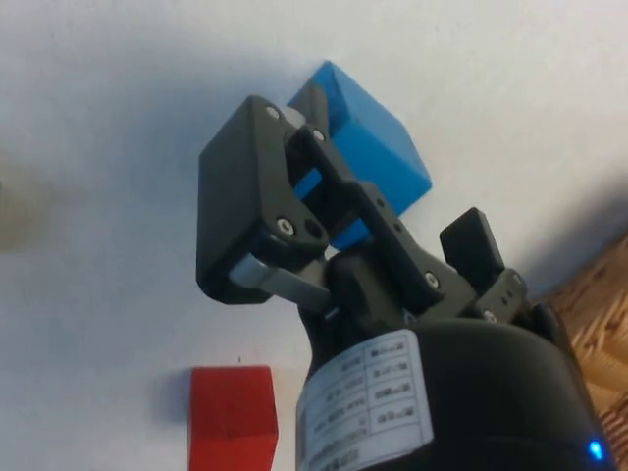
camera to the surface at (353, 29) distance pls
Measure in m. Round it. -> It's about 0.25 metres away.
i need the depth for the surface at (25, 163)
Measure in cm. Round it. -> That's 26 centimetres.
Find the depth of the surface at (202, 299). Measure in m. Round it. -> 0.33 metres.
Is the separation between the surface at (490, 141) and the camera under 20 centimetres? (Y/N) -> N
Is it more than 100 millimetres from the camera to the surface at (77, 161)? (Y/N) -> Y
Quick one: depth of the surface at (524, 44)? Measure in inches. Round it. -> It's roughly 10 inches from the lens.
